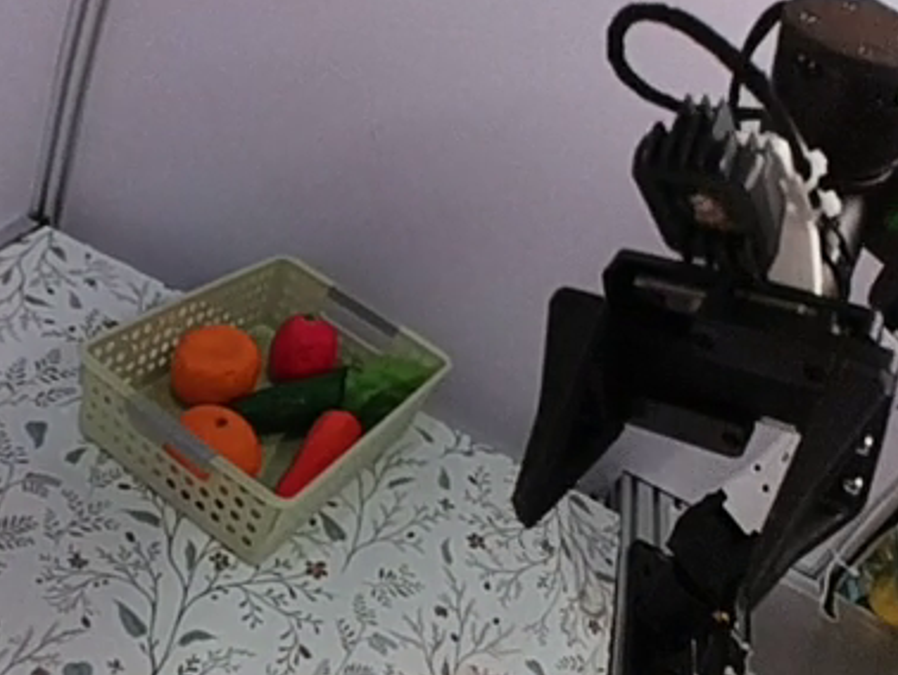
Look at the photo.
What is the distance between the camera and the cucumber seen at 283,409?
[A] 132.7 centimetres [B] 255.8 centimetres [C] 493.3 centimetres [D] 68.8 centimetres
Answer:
D
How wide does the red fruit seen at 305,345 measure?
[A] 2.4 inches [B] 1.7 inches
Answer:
A
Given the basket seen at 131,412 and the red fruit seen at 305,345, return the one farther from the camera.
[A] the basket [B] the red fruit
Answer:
B
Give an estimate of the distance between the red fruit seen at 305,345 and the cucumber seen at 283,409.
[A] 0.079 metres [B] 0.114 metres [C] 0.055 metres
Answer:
A
